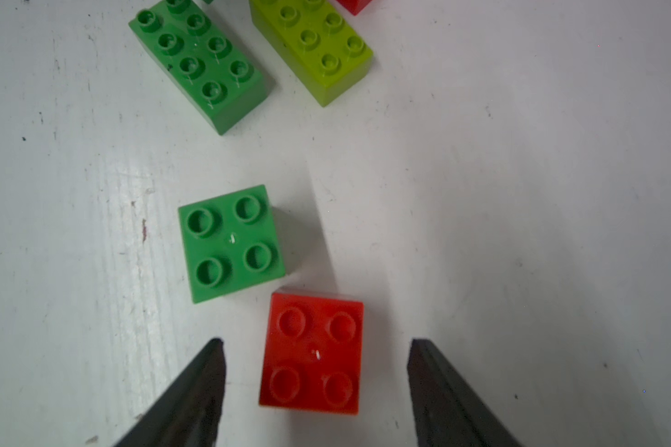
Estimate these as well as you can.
Which way, left or right, should the robot turn its wrist to bring the square green plastic brick located at (230, 243) to the middle of the picture?
Answer: left
If this photo were rotated a quarter turn anticlockwise, which part would the square green plastic brick located at (230, 243) end up in, bottom or top?
Answer: bottom
